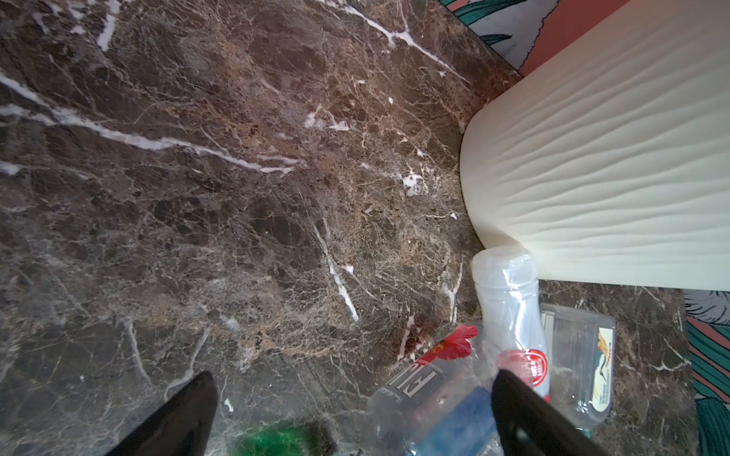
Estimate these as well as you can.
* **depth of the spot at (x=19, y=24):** 16.1 cm.
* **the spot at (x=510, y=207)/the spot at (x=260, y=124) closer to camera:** The spot at (x=260, y=124).
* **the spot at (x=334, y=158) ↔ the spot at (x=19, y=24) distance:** 21.5 cm.
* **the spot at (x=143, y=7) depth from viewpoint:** 19.7 cm.
